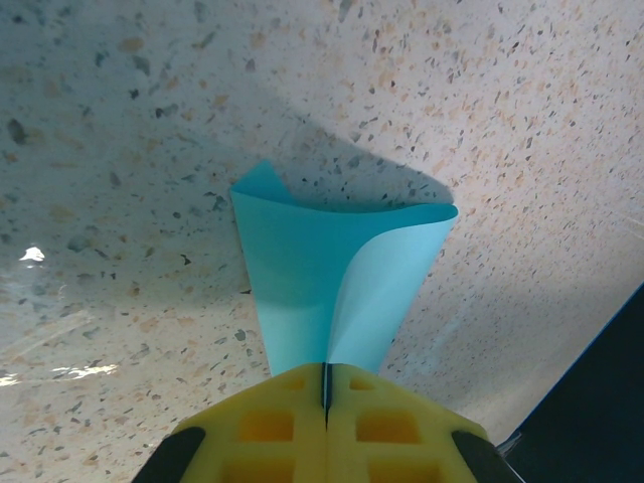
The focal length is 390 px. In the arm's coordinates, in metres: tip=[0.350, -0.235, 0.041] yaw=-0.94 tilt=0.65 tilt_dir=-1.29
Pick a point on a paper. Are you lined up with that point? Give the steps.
Paper: pixel (336, 277)
Spot straight below the gripper: (269, 310)
Error right in the image ≈ 0.022 m
Error up in the image ≈ 0.001 m
Image right, in the arm's axes = (cos(yaw), sin(yaw)) = (cos(-0.94), sin(-0.94)) = (0.590, -0.808)
Image up, in the arm's axes = (-sin(yaw), cos(yaw)) = (0.808, 0.590)
Move = error right * image right + error up * image up = 0.022 * (0.590, -0.808) + 0.001 * (0.808, 0.590) = (0.014, -0.017) m
New position = tip + move = (0.350, -0.235) + (0.014, -0.017) = (0.364, -0.252) m
Distance to move = sqrt(0.014^2 + (-0.017)^2) = 0.022 m
Lined up (within 0.02 m)? 0.022 >= 0.02, so no
